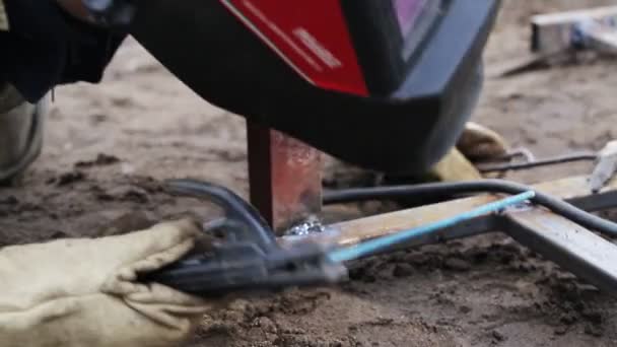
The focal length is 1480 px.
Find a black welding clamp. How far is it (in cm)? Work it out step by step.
Position in the image: (243, 253)
Edges: (145, 275), (346, 275)
Size in the image = 346 - 145 = 201 px
Real size ≈ 18.0 cm
Distance from the camera = focal length × real size / size in the image = 1480 × 18.0 / 201 = 132.5 cm
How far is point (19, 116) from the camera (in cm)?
189.5
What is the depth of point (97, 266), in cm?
135.1
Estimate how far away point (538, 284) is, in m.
1.599
